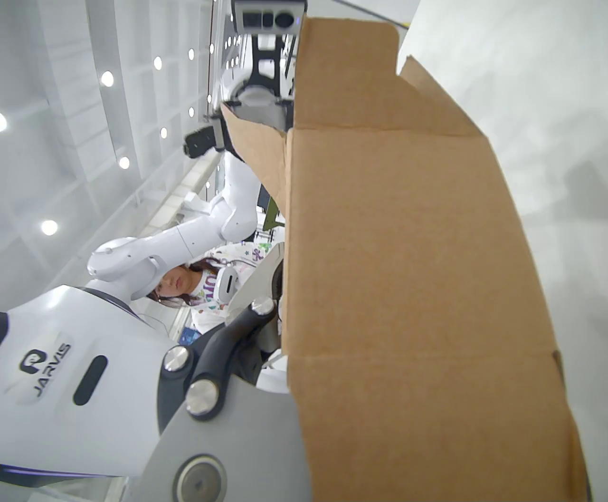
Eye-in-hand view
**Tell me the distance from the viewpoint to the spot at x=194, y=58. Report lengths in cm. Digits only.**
551.6

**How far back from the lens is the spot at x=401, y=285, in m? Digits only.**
0.062

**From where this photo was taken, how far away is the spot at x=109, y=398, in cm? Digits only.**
30.9

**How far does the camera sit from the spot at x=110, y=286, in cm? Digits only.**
45.1

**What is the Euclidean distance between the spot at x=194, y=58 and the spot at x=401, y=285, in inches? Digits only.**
300.6

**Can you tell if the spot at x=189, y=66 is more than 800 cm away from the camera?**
No

